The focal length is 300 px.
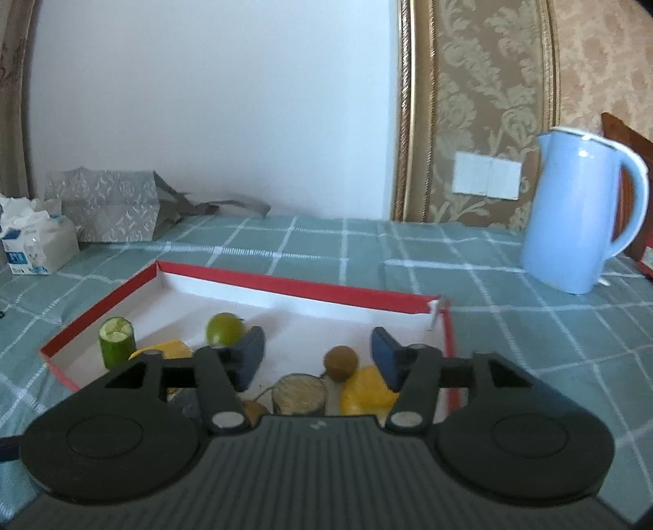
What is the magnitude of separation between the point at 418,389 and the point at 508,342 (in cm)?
25.7

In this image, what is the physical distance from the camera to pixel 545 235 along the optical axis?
356 mm

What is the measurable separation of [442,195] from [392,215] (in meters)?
0.122

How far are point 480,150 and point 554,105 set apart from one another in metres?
0.254

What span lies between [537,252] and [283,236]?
403mm

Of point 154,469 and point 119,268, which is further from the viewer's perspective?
point 119,268

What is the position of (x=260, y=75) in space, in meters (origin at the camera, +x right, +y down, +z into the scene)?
(-0.132, -0.429, 0.613)

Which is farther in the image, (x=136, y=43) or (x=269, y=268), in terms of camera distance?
(x=136, y=43)

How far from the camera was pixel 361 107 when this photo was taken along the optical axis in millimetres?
632

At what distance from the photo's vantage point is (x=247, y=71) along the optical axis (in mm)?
609

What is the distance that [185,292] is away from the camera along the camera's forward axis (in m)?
0.327

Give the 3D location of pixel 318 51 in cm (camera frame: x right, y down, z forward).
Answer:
(0.2, -47.6, 58.1)

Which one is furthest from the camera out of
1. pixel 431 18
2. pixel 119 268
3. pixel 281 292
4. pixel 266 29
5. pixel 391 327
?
pixel 266 29

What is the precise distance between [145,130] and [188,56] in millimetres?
232

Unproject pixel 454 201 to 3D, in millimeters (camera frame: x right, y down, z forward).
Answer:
(301, -127, 614)

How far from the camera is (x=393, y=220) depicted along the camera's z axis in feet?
2.066

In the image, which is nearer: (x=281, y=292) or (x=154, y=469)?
(x=154, y=469)

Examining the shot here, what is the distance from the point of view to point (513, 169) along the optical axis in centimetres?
56.8

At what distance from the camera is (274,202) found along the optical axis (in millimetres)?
739

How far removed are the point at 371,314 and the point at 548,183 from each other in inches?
13.36

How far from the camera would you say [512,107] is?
0.513 m

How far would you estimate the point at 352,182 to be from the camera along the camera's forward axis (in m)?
0.705

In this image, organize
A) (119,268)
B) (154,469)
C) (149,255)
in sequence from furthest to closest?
(149,255) > (119,268) > (154,469)
